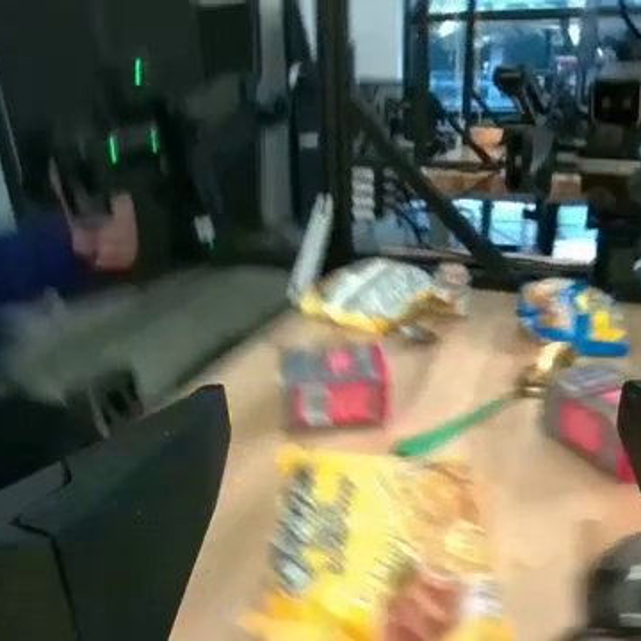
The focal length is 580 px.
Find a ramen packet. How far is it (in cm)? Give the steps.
Location: (381, 570)
Opposite edges: (271, 544), (486, 544)
Apparent size = 486 − 271 = 215 px
Real size ≈ 10.3 cm
Distance from the camera = focal length × real size ÷ apparent size = 580 × 10.3 ÷ 215 = 27.8 cm
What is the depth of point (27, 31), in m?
2.576
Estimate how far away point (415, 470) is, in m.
0.332
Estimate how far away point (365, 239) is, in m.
0.861
